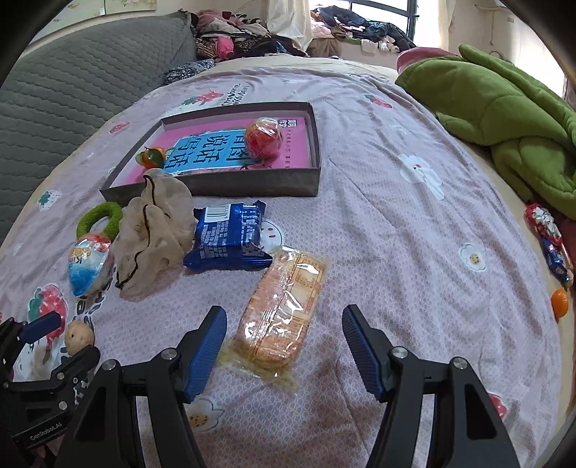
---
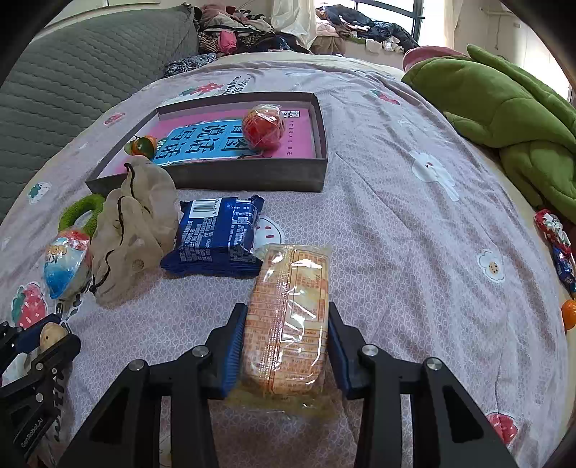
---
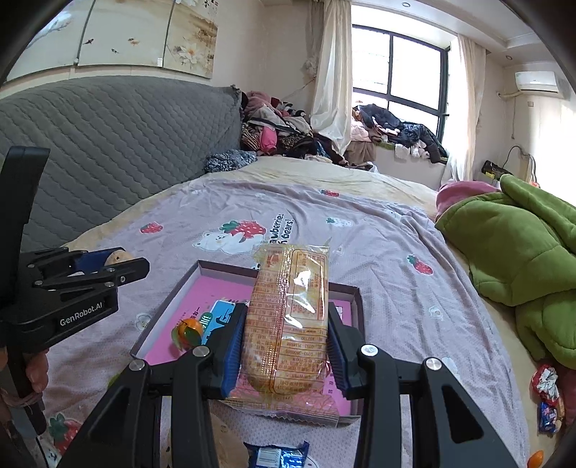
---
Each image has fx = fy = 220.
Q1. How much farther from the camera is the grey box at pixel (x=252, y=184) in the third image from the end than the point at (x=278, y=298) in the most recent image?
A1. 12.1 cm.

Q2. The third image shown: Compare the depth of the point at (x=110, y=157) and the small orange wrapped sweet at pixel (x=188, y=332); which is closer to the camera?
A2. The small orange wrapped sweet at pixel (x=188, y=332).

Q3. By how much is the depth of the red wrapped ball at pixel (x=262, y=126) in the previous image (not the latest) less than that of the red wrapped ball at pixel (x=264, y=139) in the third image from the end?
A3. 3.0 cm.

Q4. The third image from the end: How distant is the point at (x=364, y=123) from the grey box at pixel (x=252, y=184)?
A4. 26.9 cm.

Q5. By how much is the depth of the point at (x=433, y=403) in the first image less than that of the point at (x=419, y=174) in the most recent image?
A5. 217.4 cm.

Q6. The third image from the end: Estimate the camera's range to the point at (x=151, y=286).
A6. 15.8 cm.

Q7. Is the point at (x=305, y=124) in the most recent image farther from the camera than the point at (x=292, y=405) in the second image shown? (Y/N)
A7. Y.

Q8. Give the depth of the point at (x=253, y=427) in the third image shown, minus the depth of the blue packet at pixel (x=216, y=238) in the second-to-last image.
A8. 5.8 cm.

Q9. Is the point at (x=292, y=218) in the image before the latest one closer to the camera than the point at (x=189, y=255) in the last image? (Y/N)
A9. Y.

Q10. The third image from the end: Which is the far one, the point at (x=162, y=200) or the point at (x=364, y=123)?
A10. The point at (x=364, y=123).

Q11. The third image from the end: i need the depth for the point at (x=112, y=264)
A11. 17.5 cm.

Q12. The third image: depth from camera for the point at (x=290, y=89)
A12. 205.9 cm.

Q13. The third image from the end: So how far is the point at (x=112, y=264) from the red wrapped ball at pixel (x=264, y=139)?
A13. 21.5 cm.

